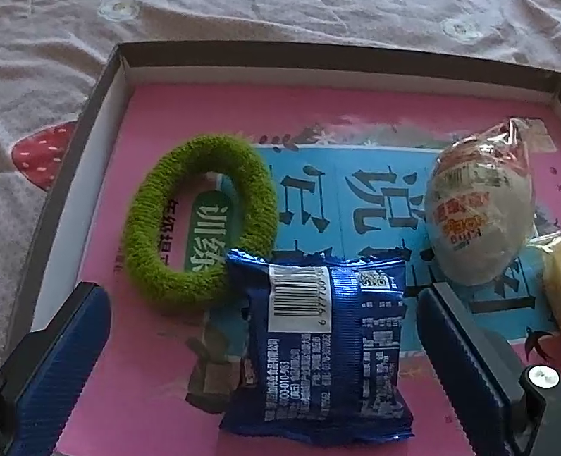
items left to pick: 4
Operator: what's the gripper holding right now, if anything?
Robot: it doesn't look like it's holding anything yet, the jaws are open on either side of a blue packet.
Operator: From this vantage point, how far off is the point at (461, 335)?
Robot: 9.2 centimetres.
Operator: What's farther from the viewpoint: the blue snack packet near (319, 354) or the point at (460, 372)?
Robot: The blue snack packet near (319, 354).
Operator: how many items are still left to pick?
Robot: there are 4 items left to pick.
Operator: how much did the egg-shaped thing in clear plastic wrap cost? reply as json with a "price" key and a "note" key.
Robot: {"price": null, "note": "can't tell the price from the photo"}
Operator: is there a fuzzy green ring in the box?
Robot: yes, there's a fuzzy green ring on the left side of the box.
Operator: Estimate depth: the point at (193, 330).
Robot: 16.8 centimetres.
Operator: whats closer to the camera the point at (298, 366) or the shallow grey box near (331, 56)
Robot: The point at (298, 366).
